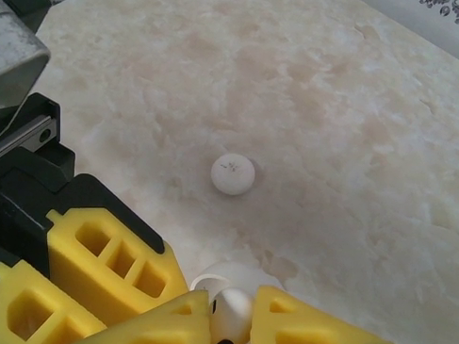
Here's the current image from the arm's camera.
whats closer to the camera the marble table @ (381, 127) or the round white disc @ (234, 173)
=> the round white disc
